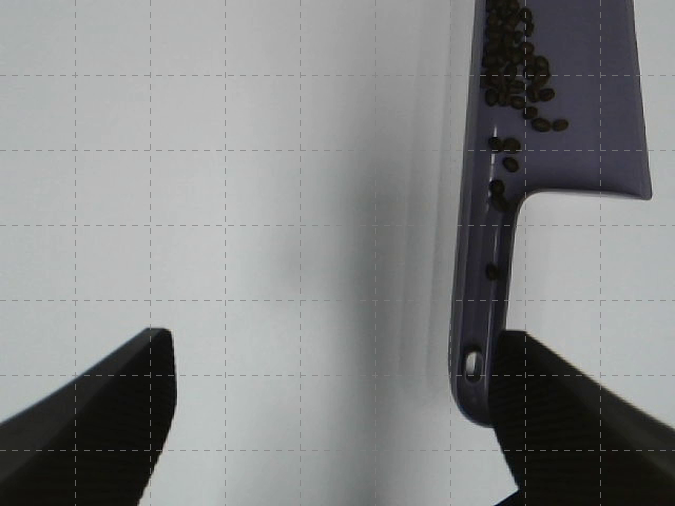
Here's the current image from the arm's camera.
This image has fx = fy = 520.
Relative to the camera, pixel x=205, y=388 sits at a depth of 13.1 inches.
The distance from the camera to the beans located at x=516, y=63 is 12.9 inches.
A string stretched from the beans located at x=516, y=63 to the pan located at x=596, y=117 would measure 2.4 inches.
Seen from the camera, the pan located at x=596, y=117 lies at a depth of 13.0 inches.
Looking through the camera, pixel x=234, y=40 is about 12.8 inches away.
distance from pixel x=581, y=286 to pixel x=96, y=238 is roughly 12.1 inches
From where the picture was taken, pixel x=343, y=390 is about 13.1 inches away.
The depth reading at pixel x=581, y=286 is 13.1 inches.
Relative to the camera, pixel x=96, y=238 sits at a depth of 13.0 inches.
